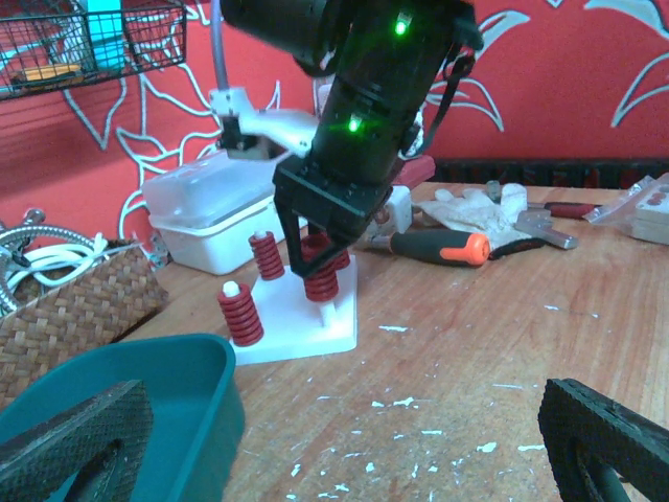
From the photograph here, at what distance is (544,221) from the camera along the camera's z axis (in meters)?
0.483

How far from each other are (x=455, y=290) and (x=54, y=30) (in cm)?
56.8

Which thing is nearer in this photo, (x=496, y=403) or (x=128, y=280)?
(x=496, y=403)

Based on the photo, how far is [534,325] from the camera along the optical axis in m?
0.342

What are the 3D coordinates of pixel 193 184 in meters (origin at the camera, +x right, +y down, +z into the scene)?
(-0.183, -0.089, 0.504)

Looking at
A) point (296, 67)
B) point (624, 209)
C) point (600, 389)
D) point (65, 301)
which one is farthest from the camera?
point (296, 67)

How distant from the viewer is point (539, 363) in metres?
0.304

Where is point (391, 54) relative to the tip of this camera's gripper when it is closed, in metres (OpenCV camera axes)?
(0.025, -0.139, 0.118)

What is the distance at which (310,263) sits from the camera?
318 millimetres

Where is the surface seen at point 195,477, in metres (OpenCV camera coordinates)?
(-0.075, 0.113, 0.207)

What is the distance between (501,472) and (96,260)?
1.452 ft

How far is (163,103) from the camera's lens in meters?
0.639

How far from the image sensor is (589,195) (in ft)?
1.792

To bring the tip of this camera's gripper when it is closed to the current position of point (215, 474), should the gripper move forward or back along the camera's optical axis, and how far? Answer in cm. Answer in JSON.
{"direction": "forward", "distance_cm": 14.2}

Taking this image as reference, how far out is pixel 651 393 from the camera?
26.2 centimetres

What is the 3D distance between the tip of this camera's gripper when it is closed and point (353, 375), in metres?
0.248

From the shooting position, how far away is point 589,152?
62.9 centimetres

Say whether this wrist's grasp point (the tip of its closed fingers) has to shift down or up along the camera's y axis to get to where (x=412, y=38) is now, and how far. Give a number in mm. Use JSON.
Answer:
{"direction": "up", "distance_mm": 145}

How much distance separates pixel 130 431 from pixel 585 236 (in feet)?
1.601

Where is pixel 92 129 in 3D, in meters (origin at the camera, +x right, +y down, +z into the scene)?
(-0.353, -0.180, 0.571)

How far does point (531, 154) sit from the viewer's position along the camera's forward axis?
2.250 feet

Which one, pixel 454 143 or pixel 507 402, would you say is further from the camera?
pixel 454 143

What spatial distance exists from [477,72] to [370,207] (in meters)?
0.547

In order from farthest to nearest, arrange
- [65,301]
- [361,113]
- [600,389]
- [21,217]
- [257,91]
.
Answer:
[257,91] → [21,217] → [65,301] → [600,389] → [361,113]

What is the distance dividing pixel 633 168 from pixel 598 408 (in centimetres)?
65.1

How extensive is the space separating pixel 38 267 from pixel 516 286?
0.504 metres
